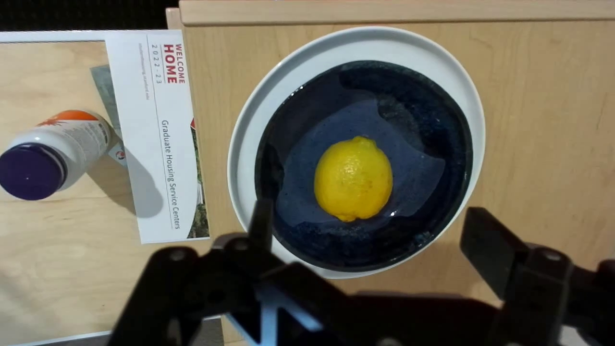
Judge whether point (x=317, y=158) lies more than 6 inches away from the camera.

Yes.

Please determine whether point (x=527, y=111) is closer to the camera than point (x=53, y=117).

No.

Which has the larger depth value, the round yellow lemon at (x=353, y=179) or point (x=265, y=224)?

round yellow lemon at (x=353, y=179)

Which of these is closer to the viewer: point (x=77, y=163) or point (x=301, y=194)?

point (x=77, y=163)

